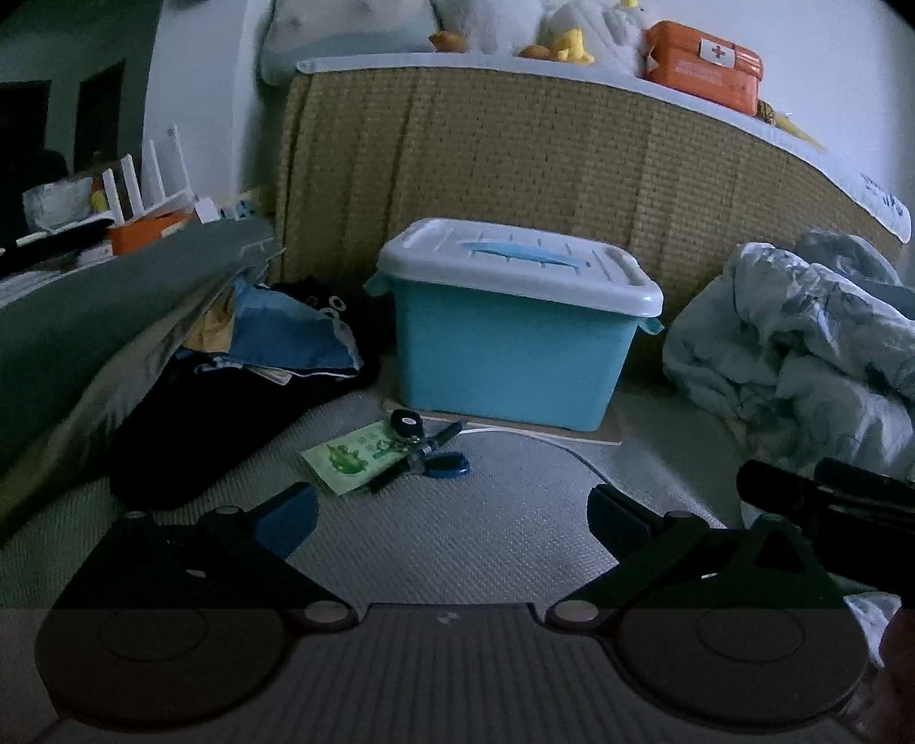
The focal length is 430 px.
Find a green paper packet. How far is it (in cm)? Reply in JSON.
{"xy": [344, 463], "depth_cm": 34.1}
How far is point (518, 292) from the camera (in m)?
0.340
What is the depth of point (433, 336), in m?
0.393
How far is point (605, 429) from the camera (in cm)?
43.6
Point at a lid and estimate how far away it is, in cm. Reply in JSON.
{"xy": [487, 257], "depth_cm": 37.3}
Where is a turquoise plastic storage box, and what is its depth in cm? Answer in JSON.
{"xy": [516, 324], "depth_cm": 37.3}
